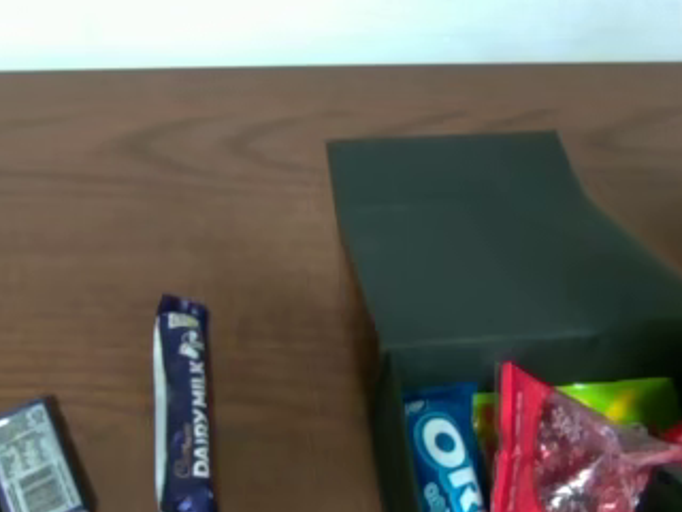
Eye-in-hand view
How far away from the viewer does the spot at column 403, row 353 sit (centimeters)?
38 centimeters, roughly.

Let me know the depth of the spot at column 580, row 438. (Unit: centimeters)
Approximately 36 centimeters.

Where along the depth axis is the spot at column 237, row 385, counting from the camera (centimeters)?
The spot at column 237, row 385 sits about 44 centimeters away.

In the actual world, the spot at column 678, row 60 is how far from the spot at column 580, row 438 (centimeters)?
Around 51 centimeters.

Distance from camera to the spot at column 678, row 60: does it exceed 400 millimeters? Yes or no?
yes

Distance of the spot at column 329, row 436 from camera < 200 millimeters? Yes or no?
no

